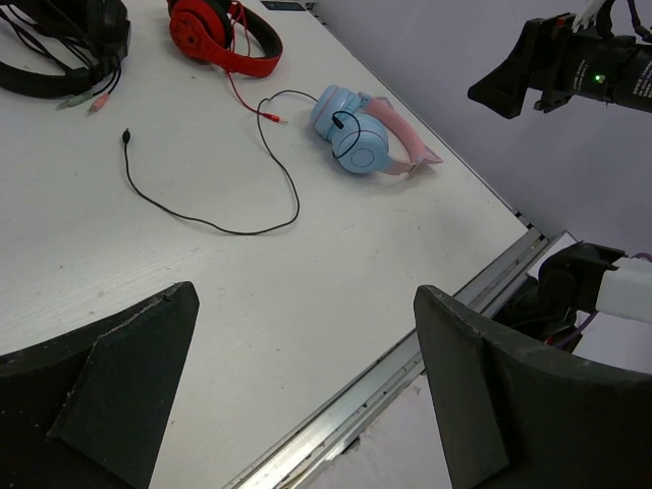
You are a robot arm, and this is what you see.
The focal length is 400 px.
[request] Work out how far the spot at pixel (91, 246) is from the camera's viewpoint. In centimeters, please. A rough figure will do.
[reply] around 39 cm
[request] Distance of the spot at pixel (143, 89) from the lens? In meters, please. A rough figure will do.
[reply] around 0.54 m
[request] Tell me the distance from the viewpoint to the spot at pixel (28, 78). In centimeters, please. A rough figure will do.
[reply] around 45 cm
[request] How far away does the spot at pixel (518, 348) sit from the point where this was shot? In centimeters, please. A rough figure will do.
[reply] around 8 cm
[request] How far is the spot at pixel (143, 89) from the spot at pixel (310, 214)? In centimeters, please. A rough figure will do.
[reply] around 29 cm
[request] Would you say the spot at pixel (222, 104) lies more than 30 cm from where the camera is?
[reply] yes
